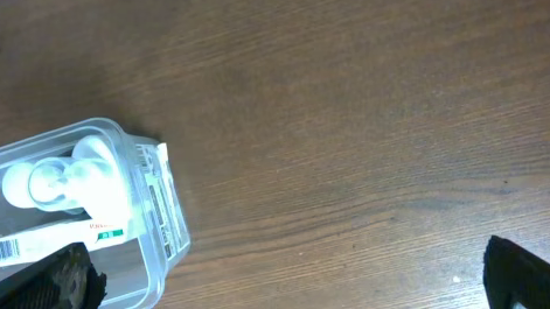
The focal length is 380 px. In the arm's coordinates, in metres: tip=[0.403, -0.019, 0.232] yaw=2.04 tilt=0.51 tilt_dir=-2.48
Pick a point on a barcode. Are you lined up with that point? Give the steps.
Barcode: at (5, 248)
Where the gripper would land: (304, 185)
Offset right in the image ≈ -0.240 m
Offset up in the image ≈ -0.051 m
Image right, in the arm's axes = (cos(yaw), sin(yaw)) = (cos(2.04), sin(2.04)) = (-0.452, 0.892)
Image up, in the arm's axes = (-sin(yaw), cos(yaw)) = (-0.892, -0.452)
Move = offset right * image right + offset up * image up = -0.240 * (-0.452, 0.892) + (-0.051) * (-0.892, -0.452) = (0.154, -0.191) m
Target = tip + move = (0.403, -0.019) + (0.154, -0.191) = (0.557, -0.210) m
Length of the move = sqrt(0.154^2 + (-0.191)^2) = 0.245 m
Lined up (within 0.02 m)? 0.245 >= 0.02, so no
